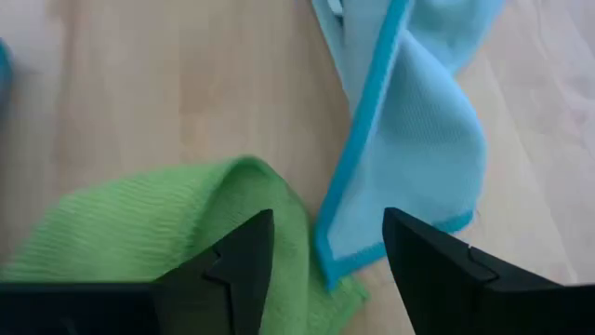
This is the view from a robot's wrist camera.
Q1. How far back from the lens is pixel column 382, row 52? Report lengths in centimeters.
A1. I'd estimate 11.7 cm.

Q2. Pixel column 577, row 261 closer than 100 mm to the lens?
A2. no

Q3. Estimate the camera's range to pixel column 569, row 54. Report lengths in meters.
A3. It's about 0.212 m away.

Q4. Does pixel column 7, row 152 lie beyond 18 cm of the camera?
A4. no

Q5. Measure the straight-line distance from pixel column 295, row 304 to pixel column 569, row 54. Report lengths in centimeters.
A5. Looks like 25.4 cm.

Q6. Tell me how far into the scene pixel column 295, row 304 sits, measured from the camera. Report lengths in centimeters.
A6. It's roughly 11.3 cm from the lens.

